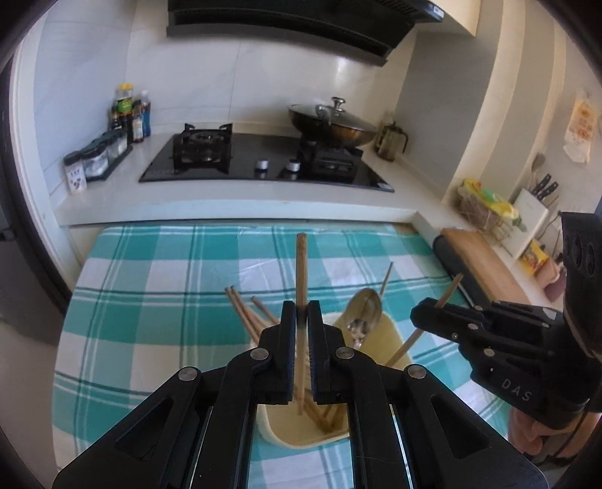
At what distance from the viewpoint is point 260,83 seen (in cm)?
77.1

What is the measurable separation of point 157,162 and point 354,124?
60.5 centimetres

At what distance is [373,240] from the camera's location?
57.0 centimetres

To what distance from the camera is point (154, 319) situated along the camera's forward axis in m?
0.306

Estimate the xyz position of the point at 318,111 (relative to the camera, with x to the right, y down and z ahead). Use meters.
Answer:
(0.040, -0.285, 0.422)

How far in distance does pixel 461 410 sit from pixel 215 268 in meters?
0.420

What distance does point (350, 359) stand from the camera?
0.074 m

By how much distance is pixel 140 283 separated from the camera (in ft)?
1.129

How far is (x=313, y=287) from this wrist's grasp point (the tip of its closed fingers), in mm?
299

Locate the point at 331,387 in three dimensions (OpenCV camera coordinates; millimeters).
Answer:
(11, 45, 65)

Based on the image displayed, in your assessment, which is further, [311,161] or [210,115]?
[210,115]

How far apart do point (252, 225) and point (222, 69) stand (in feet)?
2.334

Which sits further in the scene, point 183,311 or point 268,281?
point 268,281

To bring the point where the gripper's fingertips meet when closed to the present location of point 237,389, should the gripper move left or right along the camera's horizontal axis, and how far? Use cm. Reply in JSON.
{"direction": "left", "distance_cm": 1.8}

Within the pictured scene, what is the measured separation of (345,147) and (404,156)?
1.443ft

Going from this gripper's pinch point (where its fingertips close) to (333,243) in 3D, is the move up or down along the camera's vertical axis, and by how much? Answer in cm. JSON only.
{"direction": "up", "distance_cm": 4.8}

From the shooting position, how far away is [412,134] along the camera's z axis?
0.885 metres

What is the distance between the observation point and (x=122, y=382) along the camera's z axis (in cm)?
21.6

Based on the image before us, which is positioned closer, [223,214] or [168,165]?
[223,214]

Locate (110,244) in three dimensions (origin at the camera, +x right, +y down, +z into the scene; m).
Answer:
(-0.408, -0.009, 0.382)

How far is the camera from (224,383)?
2.40 inches

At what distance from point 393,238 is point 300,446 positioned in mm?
563

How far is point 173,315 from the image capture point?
0.323 meters

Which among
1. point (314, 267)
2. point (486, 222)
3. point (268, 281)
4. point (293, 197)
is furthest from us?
point (486, 222)

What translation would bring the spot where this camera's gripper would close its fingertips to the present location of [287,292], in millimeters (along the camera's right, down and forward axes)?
(-20, 42, 278)

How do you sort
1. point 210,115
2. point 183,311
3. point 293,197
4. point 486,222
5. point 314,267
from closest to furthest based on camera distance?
point 183,311, point 314,267, point 293,197, point 486,222, point 210,115

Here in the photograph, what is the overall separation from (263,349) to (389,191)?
722 millimetres
